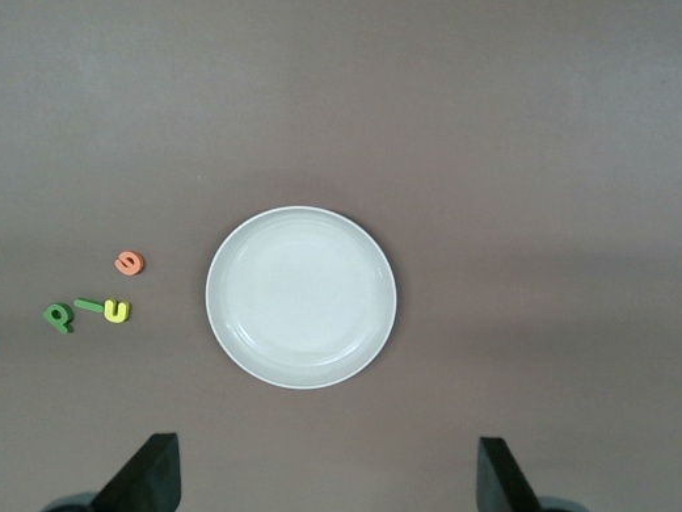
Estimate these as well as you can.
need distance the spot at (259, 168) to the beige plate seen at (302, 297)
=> 14 cm
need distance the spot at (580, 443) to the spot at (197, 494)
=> 46 cm
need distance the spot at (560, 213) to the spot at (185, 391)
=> 46 cm
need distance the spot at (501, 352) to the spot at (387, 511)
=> 24 cm
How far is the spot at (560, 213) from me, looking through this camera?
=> 53 cm
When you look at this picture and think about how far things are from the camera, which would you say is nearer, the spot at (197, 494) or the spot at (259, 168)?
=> the spot at (259, 168)
